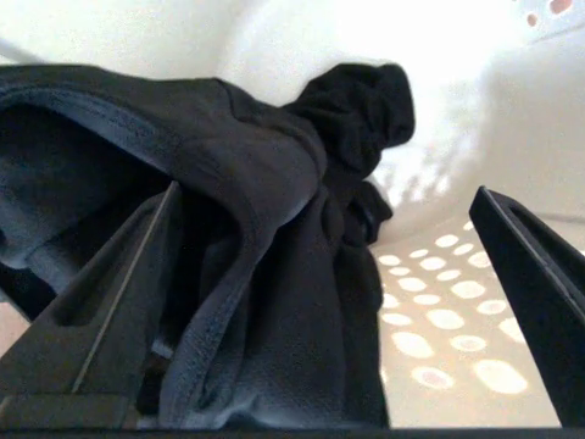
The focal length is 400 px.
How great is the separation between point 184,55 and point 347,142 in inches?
7.82

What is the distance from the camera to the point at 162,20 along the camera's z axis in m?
0.414

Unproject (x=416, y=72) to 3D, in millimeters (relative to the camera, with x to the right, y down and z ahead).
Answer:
(131, -154, 411)

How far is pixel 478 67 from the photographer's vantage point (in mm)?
384

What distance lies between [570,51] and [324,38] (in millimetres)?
221

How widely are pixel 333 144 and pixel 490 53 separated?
0.568 feet

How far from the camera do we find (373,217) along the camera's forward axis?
419 mm

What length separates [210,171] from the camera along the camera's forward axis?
15.0cm

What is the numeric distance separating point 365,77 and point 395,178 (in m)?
0.115

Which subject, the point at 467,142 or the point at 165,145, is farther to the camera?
the point at 467,142

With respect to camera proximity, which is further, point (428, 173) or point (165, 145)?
point (428, 173)

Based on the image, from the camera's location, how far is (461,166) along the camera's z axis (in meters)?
0.423

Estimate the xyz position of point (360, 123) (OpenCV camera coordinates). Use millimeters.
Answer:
(68, -95, 390)

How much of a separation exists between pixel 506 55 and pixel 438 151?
112 mm

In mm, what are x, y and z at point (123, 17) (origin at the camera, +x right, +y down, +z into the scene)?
(-178, -213, 417)

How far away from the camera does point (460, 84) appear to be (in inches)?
15.79

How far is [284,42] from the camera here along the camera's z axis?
1.342ft

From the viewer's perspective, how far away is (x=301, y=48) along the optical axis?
0.412 meters

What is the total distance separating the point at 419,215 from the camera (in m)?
0.440

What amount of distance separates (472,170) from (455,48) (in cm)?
12.6

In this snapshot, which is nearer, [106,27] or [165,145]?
[165,145]
